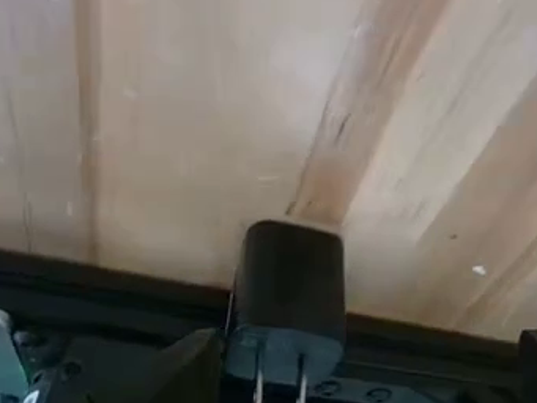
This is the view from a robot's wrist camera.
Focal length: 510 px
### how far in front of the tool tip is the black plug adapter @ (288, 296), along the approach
3.7 cm

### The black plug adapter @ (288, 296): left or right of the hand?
left

